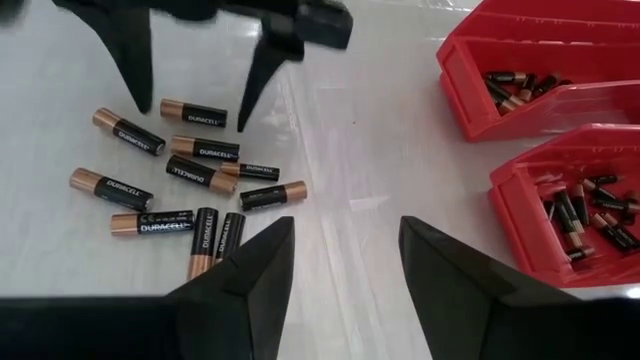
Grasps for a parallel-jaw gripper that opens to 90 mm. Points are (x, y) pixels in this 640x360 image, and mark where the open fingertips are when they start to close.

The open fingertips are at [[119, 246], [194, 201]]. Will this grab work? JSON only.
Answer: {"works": false, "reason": "slips"}

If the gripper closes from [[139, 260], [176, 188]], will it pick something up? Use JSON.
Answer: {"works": true}

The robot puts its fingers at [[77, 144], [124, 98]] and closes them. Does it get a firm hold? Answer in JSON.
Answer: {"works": true}

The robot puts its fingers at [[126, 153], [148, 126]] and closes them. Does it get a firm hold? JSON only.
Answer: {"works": true}

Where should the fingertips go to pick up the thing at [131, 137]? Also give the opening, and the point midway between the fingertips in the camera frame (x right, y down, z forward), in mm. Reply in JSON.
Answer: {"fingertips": [[115, 155], [147, 119]], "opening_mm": 35, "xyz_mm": [-136, -30, 234]}

